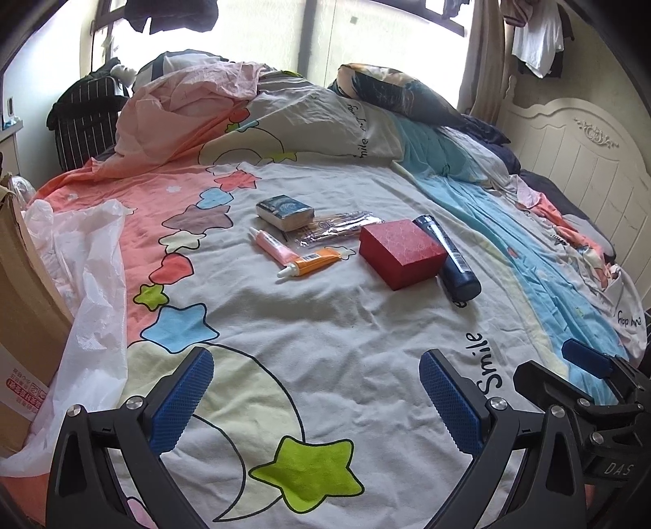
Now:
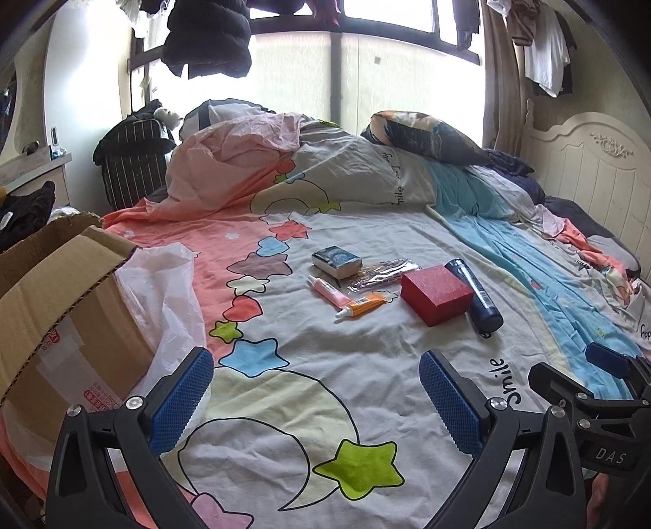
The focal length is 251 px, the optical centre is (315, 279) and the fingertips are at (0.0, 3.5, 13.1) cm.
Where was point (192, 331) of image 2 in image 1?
[112, 298]
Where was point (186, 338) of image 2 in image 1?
[105, 307]
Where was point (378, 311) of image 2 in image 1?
[331, 270]
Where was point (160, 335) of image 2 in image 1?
[79, 306]
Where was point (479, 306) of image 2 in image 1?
[453, 269]
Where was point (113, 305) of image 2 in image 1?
[22, 274]
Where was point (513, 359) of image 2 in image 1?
[492, 334]
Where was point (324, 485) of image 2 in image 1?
[264, 492]
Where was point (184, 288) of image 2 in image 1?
[108, 248]
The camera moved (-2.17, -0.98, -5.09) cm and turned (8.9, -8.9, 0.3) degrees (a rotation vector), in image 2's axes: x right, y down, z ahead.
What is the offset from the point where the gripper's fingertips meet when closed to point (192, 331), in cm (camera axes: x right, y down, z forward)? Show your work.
Same point in image 1: (112, 298)
Lens distortion: too large to triangulate
Depth by eye ≈ 24.1 cm
Right of the camera ≈ -13.1 cm
Down from the camera ≈ 5.6 cm
Offset = (right, down, depth) - fingertips = (-13.1, 5.6, 24.1) - (0.0, 3.5, 13.1) = (-13.1, 2.1, 11.0) cm
Is that point where the fingertips would close? no
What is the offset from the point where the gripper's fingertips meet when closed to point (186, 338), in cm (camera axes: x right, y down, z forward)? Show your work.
Same point in image 1: (105, 307)
Lens distortion: too large to triangulate
Depth by eye ≈ 23.0 cm
Right of the camera ≈ -13.4 cm
Down from the camera ≈ 6.1 cm
Offset = (right, down, depth) - fingertips = (-13.4, 6.1, 23.0) - (0.0, 3.5, 13.1) = (-13.4, 2.6, 9.9) cm
Is that point where the fingertips would close? no
